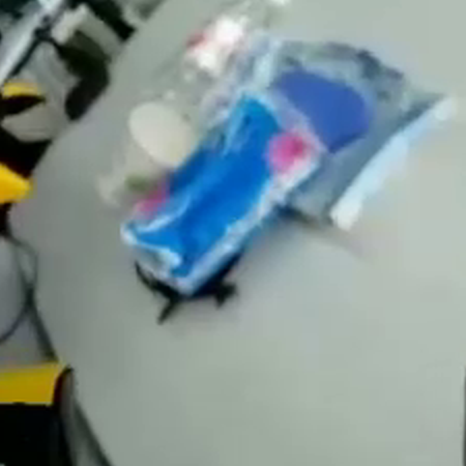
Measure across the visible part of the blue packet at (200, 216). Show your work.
Actual span ≈ 13.9 cm
Opposite edges: (147, 274), (293, 116)
Apparent span = √((293 - 147)² + (274 - 116)²) = 215 px
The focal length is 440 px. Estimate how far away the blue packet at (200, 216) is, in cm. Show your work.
Distance from the camera = focal length · actual span / apparent span = 440 · 13.9 / 215 = 28.4 cm
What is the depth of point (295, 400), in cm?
21.0
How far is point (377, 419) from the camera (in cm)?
18.1
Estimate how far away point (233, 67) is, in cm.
38.9
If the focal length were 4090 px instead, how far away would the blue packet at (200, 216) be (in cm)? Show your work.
Distance from the camera = focal length · actual span / apparent span = 4090 · 13.9 / 215 = 264.4 cm
